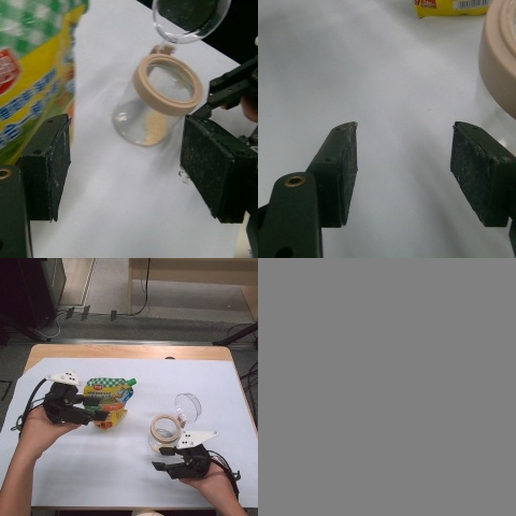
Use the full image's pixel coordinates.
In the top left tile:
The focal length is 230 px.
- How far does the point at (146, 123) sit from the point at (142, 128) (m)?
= 0.015
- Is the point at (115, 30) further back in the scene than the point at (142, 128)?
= Yes.
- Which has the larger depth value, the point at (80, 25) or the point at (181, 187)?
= point at (80, 25)
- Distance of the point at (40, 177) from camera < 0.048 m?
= No.
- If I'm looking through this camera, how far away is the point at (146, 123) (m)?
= 0.282
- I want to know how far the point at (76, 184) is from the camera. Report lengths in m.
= 0.256
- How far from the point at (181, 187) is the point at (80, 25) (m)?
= 0.312
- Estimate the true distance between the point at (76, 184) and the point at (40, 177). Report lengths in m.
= 0.195
